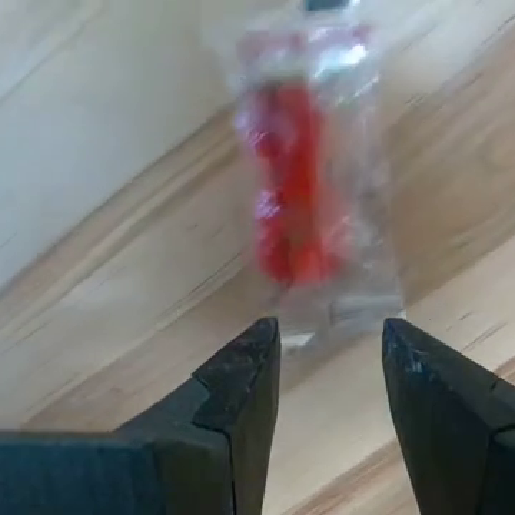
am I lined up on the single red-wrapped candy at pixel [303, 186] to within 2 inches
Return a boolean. true
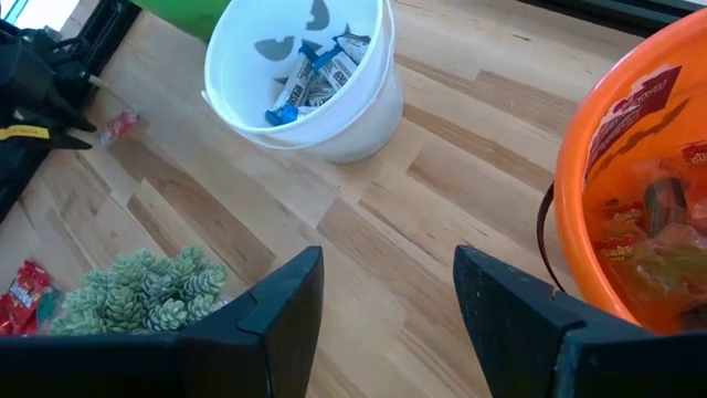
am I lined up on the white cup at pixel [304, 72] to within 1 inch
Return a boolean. false
